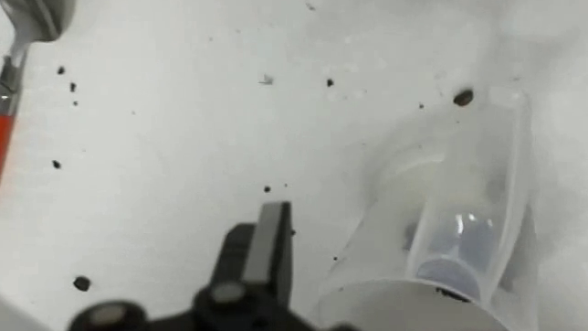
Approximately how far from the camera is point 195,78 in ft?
0.980

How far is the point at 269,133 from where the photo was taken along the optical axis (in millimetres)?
299

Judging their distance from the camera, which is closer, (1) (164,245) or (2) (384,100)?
(2) (384,100)

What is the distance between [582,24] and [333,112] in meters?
0.103

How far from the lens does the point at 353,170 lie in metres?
0.291

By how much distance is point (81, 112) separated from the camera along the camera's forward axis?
33.6 centimetres

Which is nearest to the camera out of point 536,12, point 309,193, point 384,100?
point 536,12

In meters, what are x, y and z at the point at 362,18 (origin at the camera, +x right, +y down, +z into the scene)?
(0.027, -0.057, 0.256)

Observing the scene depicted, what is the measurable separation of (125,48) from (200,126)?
0.048m

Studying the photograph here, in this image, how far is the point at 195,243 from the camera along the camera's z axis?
1.153ft

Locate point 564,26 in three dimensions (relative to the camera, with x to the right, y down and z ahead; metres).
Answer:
(0.096, -0.049, 0.229)

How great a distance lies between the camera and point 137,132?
32.8 cm

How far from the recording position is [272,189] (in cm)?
31.4

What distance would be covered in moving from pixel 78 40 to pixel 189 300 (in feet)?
0.497

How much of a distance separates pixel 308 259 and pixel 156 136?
0.093m

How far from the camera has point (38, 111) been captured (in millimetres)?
347

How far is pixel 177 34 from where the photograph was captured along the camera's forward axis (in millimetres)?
291

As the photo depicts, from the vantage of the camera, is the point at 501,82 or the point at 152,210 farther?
the point at 152,210

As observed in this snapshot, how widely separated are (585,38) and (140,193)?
0.737 ft

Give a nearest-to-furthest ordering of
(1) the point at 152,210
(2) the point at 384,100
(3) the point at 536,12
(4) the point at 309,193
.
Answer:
(3) the point at 536,12
(2) the point at 384,100
(4) the point at 309,193
(1) the point at 152,210

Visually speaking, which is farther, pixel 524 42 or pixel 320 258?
pixel 320 258

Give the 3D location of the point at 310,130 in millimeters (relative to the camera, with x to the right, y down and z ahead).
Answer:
(8, -15, 289)
